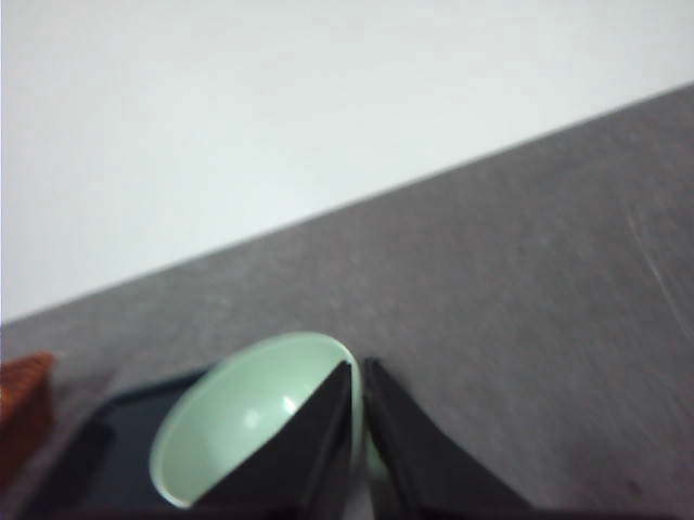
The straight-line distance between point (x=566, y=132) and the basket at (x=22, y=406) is 68 centimetres.
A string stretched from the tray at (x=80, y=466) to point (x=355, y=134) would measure 51 centimetres.
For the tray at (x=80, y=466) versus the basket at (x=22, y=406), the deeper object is the basket.
